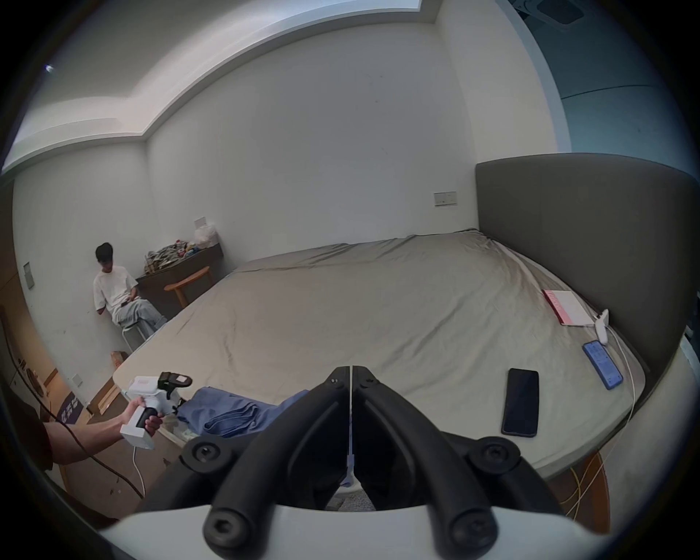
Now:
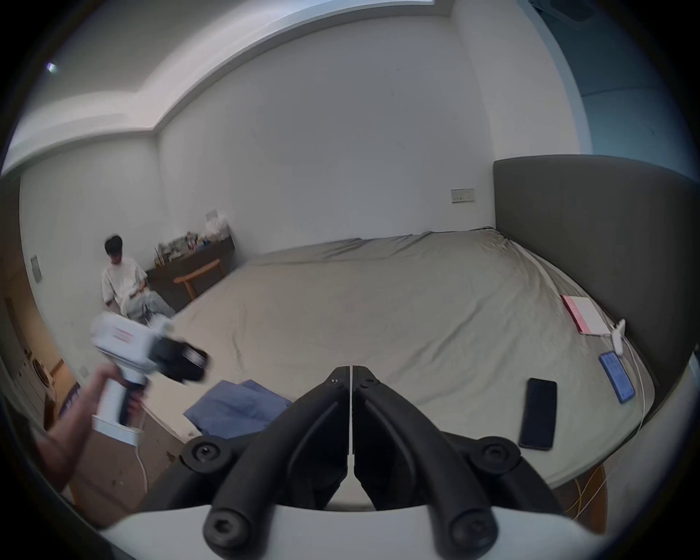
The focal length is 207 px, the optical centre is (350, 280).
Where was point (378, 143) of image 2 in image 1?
[362, 150]
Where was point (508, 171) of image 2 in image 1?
[489, 173]
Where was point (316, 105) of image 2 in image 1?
[302, 113]
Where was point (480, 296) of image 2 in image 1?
[461, 294]
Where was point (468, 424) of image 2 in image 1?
[450, 413]
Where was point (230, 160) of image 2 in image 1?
[218, 168]
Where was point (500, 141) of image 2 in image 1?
[482, 144]
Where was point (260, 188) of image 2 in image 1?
[248, 195]
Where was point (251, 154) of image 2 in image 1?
[239, 162]
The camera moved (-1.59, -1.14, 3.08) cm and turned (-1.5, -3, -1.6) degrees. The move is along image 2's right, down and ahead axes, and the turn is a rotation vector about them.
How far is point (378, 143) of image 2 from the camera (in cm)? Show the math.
In image 1: (362, 150)
Lens distortion: too large to triangulate
Estimated depth ~ 121.8 cm
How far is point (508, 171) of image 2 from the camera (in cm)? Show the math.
In image 1: (489, 173)
Lens distortion: too large to triangulate
Estimated depth ~ 88.1 cm
